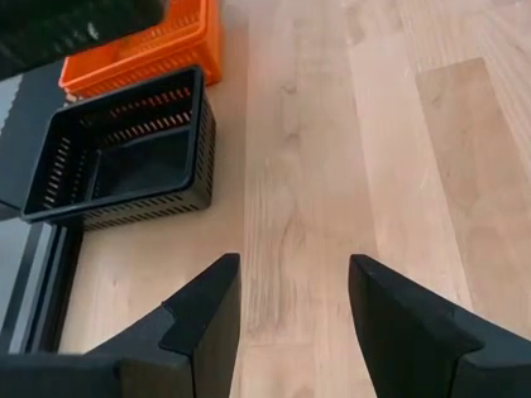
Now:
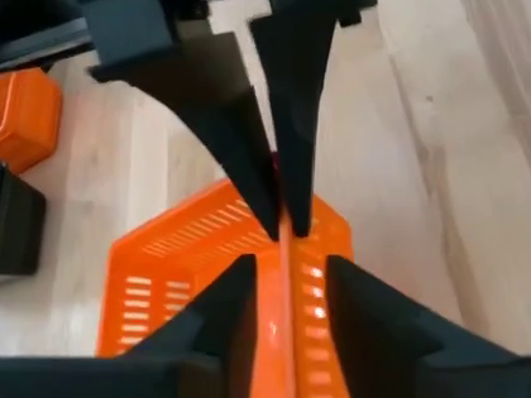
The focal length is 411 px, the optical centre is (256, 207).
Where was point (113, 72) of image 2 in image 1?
moved
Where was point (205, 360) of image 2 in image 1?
on the gripper
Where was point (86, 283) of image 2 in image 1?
[305, 218]
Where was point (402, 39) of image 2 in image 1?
out of view
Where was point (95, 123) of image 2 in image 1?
[283, 56]
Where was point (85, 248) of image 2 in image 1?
[294, 181]
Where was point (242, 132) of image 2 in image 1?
out of view
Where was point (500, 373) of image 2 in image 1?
on the gripper
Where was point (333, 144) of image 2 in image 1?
out of view
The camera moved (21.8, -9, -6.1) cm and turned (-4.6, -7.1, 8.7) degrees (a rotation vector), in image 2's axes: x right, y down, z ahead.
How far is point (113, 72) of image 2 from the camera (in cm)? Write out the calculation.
Match in image 1: it moved, so can't triangulate
Depth ≈ 11.6 cm
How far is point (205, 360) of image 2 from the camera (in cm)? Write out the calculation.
Match in image 1: it moves with the camera, so can't triangulate
Depth ≈ 5.7 cm
